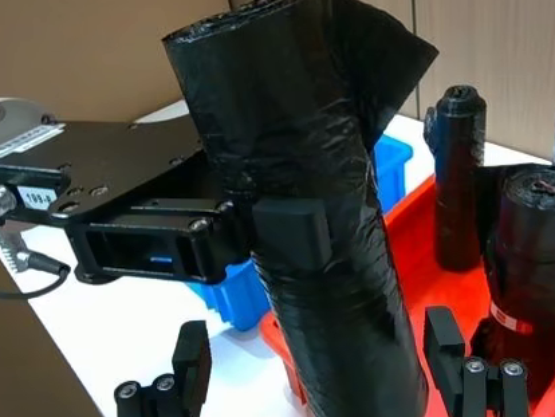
Tell me how far into the scene the point at (304, 345) sits, measured from the camera. (Unit: cm) No need to be exact.
17 cm
Need the closer of the point at (31, 288) and the point at (351, 326) to the camera.
the point at (351, 326)
The point at (378, 296) and the point at (304, 345): distance? (Unit: cm) No need to be exact.
3 cm
Length of the straight line joining the point at (271, 216) and the point at (35, 110)? (Unit: cm) No need to be exact.
14 cm
Say which is nearer to the lens: the point at (35, 110) or the point at (500, 406).
the point at (500, 406)
depth from camera for the point at (378, 296)
(Unit: cm) No need to be exact.
17 cm
From this vantage point, how far off is the point at (271, 216)? (Unit: cm) No need to be exact.
14 cm
